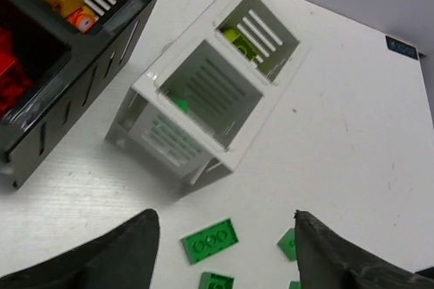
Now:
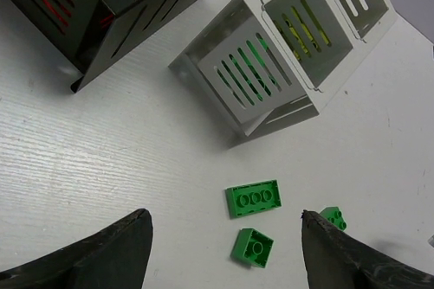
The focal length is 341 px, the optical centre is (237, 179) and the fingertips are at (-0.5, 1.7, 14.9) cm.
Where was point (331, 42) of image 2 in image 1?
[243, 92]
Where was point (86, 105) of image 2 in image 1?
[31, 197]
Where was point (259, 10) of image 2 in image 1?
[154, 95]
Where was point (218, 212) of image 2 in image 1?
[178, 261]
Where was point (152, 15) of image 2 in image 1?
[62, 116]
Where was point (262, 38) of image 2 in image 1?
[163, 119]
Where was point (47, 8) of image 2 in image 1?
out of view
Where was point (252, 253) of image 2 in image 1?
out of view
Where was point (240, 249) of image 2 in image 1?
out of view
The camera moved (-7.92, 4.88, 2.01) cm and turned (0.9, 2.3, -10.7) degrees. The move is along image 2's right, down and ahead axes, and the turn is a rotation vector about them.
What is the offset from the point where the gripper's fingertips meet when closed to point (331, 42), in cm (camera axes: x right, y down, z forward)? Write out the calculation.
Same point in image 1: (243, 92)
Lens distortion: small
With the camera's turn undone = (243, 92) rotated by (-0.9, -2.3, 10.7) degrees = (245, 99)
Parallax in x = 245 - 331 = -86 px
Pixels from centre = 245 - 237 = 8 px
Depth = (focal length × move right - pixels from centre × move ahead) / parallax = (341 × (-7.92) - 8 × 2.01) / (-86) = (-2700.72 - 16.08) / (-86) = -2716.8 / (-86) = 31.6 cm
Right of the camera = (x - centre x) × depth / focal length = (331 - 237) × 31.6 / 341 = 8.7 cm
Down from the camera = (y - centre y) × depth / focal length = (42 - 179) × 31.6 / 341 = -12.7 cm
Offset = (right, down, depth) - fingertips = (8.7, -12.7, 31.6) - (-0.5, 1.7, 14.9) = (9.2, -14.4, 16.7) cm
Between the fingers? no
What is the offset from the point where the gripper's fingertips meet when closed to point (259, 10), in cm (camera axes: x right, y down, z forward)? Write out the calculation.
Same point in image 1: (154, 95)
Lens distortion: small
With the camera's turn undone = (154, 95) rotated by (-0.9, -2.3, 10.7) degrees = (157, 85)
Parallax in x = 157 - 259 = -102 px
Pixels from centre = 157 - 237 = -80 px
Depth = (focal length × move right - pixels from centre × move ahead) / parallax = (341 × (-7.92) - (-80) × 2.01) / (-102) = (-2700.72 - (-160.8)) / (-102) = -2539.92 / (-102) = 24.9 cm
Right of the camera ≈ 1.6 cm
Down from the camera ≈ -12.5 cm
Offset = (right, down, depth) - fingertips = (1.6, -12.5, 24.9) - (-0.5, 1.7, 14.9) = (2.1, -14.2, 10.0) cm
Between the fingers? no
